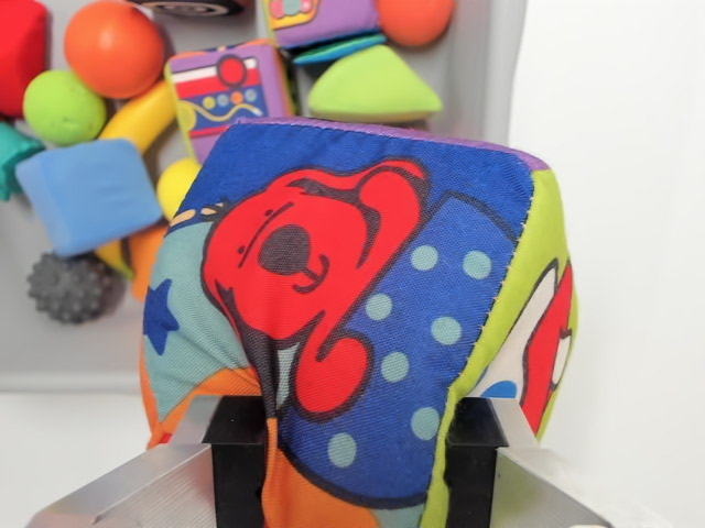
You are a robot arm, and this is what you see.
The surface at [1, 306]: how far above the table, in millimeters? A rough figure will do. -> 20 millimetres
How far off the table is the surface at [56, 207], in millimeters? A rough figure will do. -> 83 millimetres
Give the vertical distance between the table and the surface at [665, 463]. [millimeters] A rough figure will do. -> 0 millimetres
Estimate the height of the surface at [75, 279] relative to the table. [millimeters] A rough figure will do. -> 48 millimetres
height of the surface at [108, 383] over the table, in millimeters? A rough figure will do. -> 106 millimetres
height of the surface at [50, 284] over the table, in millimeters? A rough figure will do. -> 54 millimetres
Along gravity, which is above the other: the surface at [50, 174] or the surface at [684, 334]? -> The surface at [50, 174]
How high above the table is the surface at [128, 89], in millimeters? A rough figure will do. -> 41 millimetres
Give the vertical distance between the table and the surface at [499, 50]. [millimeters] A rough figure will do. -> 110 millimetres
